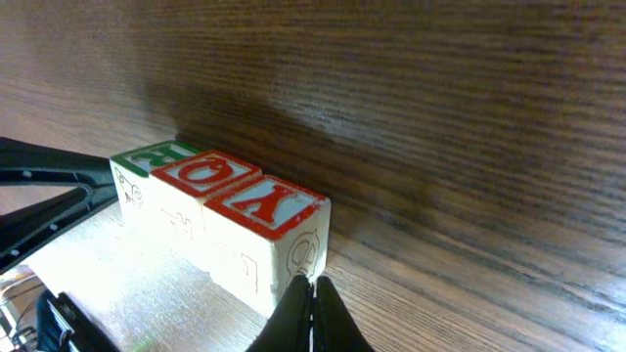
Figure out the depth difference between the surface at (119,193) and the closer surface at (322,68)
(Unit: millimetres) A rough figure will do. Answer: 38 millimeters
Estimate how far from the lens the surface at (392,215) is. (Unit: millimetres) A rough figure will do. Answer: 95 millimeters
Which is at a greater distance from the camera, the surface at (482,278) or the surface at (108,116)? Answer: the surface at (108,116)
